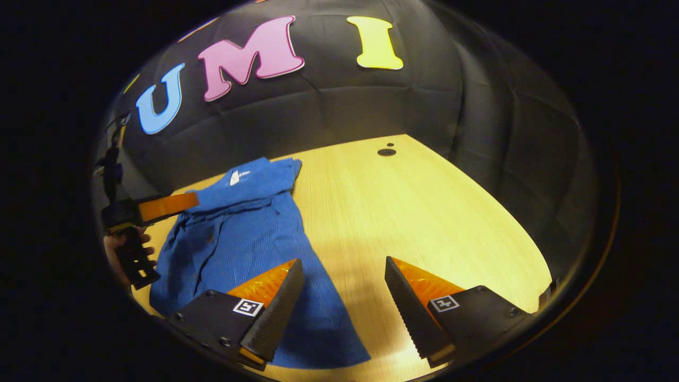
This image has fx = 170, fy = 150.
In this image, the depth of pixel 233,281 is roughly 17.9 cm.
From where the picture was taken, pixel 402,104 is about 47.5 cm away.
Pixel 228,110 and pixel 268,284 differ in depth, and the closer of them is pixel 268,284.
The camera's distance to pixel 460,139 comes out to 55.1 cm.
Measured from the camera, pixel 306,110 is 46.5 cm away.
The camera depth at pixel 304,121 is 49.1 cm.
